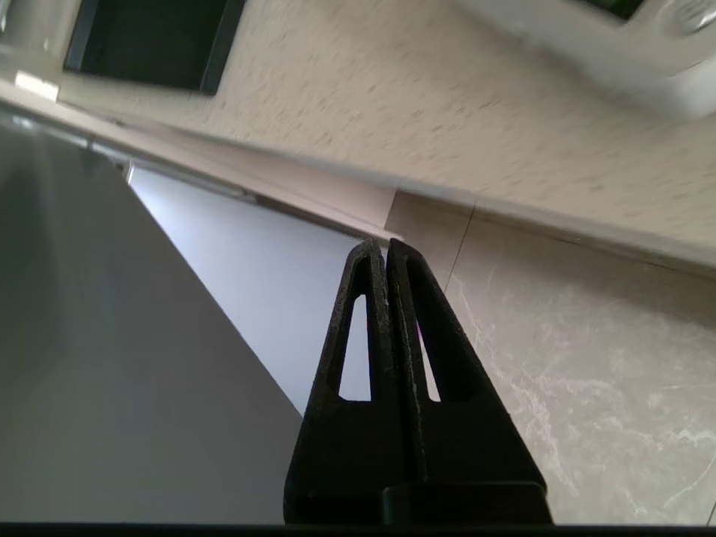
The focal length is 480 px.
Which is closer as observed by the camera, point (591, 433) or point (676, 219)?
point (676, 219)

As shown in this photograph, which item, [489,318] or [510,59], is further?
[489,318]

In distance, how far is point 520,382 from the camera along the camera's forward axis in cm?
104.9

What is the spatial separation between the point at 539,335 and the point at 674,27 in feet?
3.014

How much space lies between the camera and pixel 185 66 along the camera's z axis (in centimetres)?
41.3

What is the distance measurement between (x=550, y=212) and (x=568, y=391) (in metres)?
0.862

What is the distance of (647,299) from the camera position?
0.939 metres

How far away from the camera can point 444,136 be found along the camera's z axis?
0.924 ft

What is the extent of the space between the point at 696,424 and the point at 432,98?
0.891 metres

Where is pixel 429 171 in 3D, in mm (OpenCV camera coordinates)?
(41, -56, 284)

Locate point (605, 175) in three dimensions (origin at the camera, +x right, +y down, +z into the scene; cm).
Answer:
(11.8, -4.4, 23.5)

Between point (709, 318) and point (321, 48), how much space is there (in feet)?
2.905

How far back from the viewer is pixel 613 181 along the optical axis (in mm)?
233

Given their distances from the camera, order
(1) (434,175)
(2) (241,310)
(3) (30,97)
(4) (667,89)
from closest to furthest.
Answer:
(4) (667,89), (1) (434,175), (3) (30,97), (2) (241,310)

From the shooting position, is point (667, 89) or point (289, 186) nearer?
point (667, 89)

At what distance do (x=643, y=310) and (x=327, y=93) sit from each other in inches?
33.61

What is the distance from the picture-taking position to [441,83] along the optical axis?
0.287m

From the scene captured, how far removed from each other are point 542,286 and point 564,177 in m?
0.858

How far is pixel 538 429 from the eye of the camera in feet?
3.332

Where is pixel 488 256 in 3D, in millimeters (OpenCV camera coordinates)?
(298, -28, 1119)

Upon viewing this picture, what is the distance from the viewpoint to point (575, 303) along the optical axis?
3.305 ft

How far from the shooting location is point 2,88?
499 mm

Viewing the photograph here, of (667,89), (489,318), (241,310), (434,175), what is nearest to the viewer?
(667,89)
